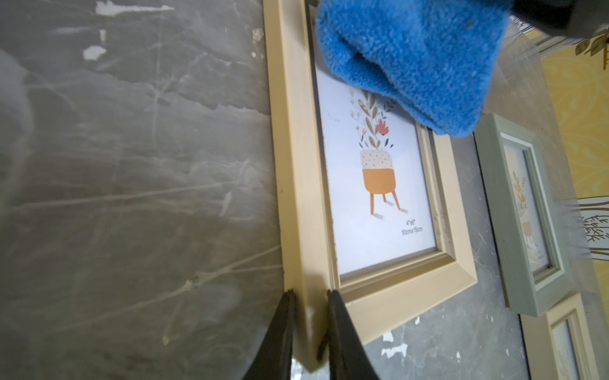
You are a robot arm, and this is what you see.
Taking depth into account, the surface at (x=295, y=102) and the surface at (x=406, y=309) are 125 millimeters apart.
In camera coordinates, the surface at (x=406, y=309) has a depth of 123 millimeters.
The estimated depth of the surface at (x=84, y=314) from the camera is 71 millimeters.
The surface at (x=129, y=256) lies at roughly 80 millimeters from the camera.
